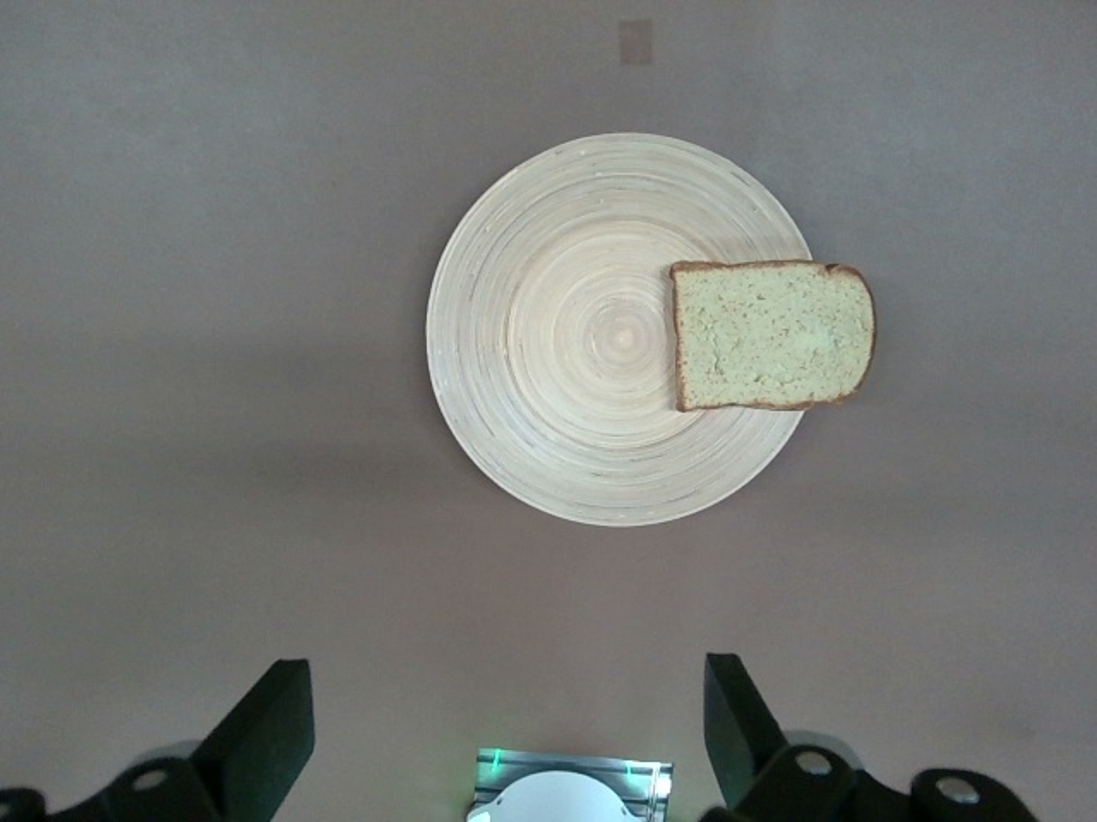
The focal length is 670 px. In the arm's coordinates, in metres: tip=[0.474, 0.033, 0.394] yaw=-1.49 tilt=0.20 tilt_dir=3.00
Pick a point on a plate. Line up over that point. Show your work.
Plate: pixel (551, 324)
Going straight down, the gripper lands at: (562, 358)
Offset right in the picture ≈ -0.009 m
Offset up in the picture ≈ 0.028 m
Picture right, in the arm's axes = (cos(yaw), sin(yaw)) = (cos(-1.49), sin(-1.49)) = (0.081, -0.997)
Picture up, in the arm's axes = (-sin(yaw), cos(yaw)) = (0.997, 0.081)
Move = offset right × picture right + offset up × picture up = -0.009 × (0.081, -0.997) + 0.028 × (0.997, 0.081) = (0.027, 0.011) m
Target = tip + move = (0.474, 0.033) + (0.027, 0.011) = (0.501, 0.044) m
Length of the move = √(0.027² + 0.011²) = 0.029 m
Lined up to begin with (within 0.02 m)? 0.029 ≥ 0.02, so no
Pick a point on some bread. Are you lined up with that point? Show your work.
Bread: pixel (779, 333)
Going straight down, the gripper lands at: (562, 358)
Offset right in the picture ≈ 0.162 m
Offset up in the picture ≈ 0.026 m
Picture right, in the arm's axes = (cos(yaw), sin(yaw)) = (cos(-1.49), sin(-1.49)) = (0.081, -0.997)
Picture up, in the arm's axes = (-sin(yaw), cos(yaw)) = (0.997, 0.081)
Move = offset right × picture right + offset up × picture up = 0.162 × (0.081, -0.997) + 0.026 × (0.997, 0.081) = (0.039, -0.159) m
Target = tip + move = (0.474, 0.033) + (0.039, -0.159) = (0.513, -0.126) m
Length of the move = √(0.039² + (-0.159)²) = 0.164 m
Lined up (within 0.02 m)? 0.164 ≥ 0.02, so no
